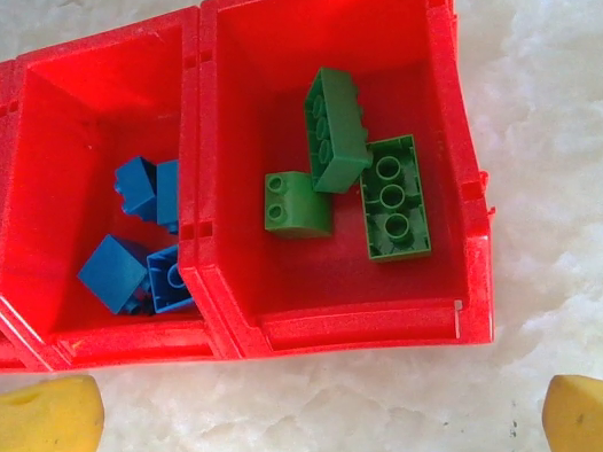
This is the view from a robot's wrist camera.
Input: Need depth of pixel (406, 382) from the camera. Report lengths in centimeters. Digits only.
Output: 23.3
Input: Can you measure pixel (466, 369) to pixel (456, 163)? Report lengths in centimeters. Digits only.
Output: 11.3
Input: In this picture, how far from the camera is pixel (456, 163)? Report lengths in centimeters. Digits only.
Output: 17.3
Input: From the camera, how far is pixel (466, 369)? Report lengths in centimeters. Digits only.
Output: 22.5
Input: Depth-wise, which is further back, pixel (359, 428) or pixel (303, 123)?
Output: pixel (303, 123)
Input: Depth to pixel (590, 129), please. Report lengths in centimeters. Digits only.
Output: 23.4
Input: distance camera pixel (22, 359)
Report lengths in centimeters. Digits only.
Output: 26.4
